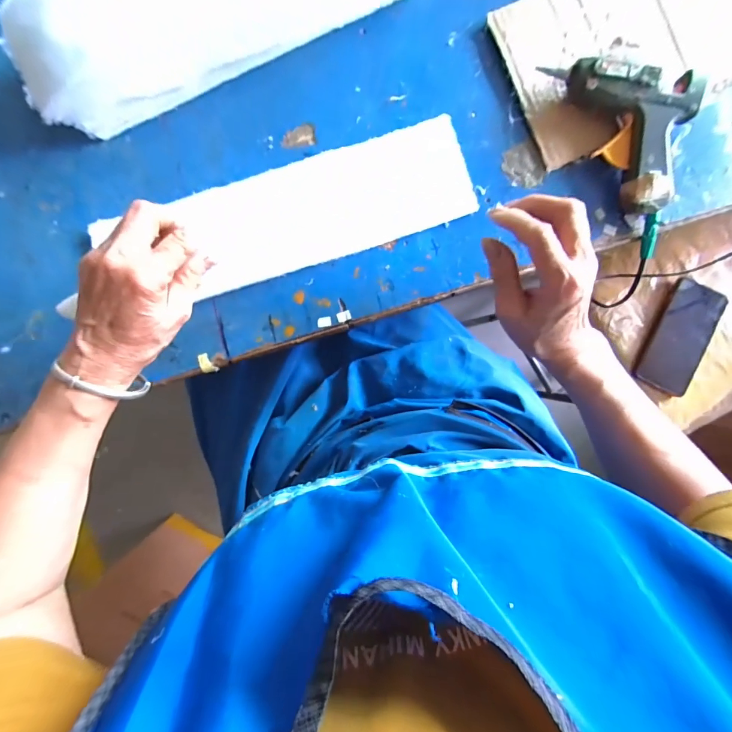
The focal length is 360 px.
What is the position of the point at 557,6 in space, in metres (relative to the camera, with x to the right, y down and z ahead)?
(0.170, -0.319, 0.319)

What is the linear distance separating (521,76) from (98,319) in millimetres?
399

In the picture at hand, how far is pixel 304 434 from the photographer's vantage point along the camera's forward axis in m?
0.381

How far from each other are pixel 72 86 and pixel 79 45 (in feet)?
0.095

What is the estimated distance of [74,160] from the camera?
0.319 meters

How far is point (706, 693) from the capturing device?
4.66 inches

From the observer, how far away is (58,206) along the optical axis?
1.064 feet

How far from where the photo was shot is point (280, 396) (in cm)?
39.9

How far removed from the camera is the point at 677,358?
0.544 m

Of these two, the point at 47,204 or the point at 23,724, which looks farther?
the point at 47,204

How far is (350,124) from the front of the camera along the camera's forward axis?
1.074 feet

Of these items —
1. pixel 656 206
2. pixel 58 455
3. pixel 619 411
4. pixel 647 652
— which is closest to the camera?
pixel 647 652

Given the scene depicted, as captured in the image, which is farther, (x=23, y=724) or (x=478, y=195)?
(x=478, y=195)

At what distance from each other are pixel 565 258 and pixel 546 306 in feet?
0.109

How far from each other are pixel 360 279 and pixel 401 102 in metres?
0.163

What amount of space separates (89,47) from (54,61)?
29mm

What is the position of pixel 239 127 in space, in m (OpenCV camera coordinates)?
(-0.114, -0.214, 0.323)

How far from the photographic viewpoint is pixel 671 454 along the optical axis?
0.908ft

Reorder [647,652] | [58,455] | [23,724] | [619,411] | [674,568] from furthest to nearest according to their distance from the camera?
1. [619,411]
2. [58,455]
3. [23,724]
4. [674,568]
5. [647,652]

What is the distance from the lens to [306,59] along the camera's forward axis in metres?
0.322

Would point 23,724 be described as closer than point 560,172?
Yes

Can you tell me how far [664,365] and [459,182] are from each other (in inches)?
18.26

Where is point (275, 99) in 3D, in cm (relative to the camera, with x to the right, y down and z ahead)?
(-8.1, -23.9, 32.3)
